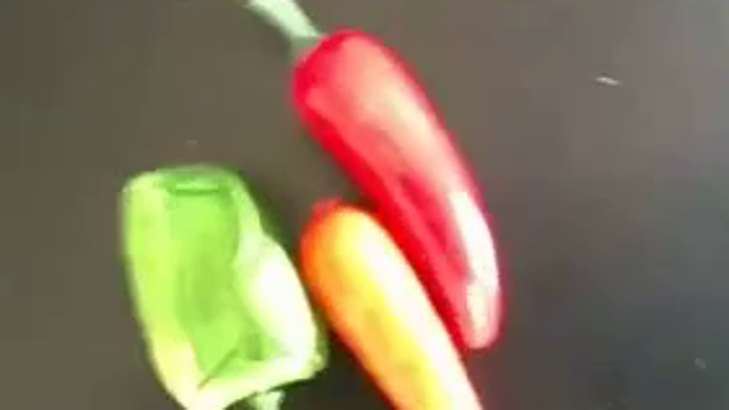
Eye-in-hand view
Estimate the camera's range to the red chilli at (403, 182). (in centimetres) 13.2 cm or so.
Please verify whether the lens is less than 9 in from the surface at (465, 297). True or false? True
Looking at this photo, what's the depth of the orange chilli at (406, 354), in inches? Approximately 5.1 in.
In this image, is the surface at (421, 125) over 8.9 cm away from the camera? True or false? True
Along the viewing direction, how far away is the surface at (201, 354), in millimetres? 125 mm, roughly.
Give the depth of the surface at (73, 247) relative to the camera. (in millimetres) About 149 mm.
